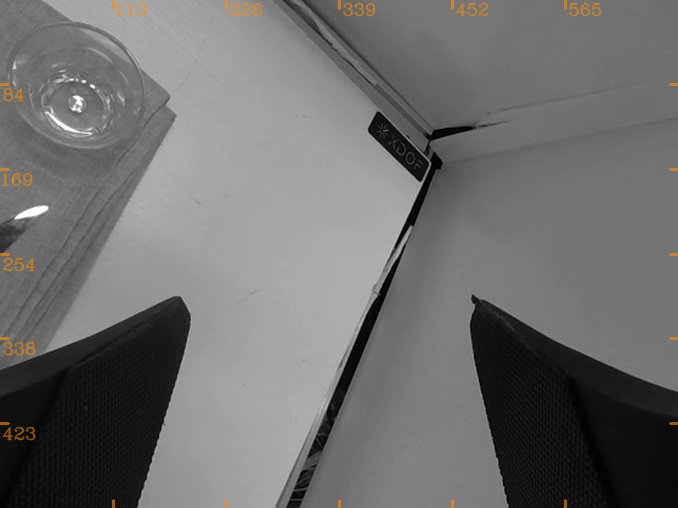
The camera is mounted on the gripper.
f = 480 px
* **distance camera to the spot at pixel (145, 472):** 5 inches
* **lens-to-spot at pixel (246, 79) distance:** 20 inches
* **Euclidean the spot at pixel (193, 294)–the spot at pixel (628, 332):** 16 inches
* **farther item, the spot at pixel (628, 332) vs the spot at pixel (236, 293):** the spot at pixel (236, 293)
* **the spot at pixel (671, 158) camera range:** 17 inches
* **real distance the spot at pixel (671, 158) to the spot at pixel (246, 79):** 17 inches
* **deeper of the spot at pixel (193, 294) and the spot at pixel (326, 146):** the spot at pixel (326, 146)
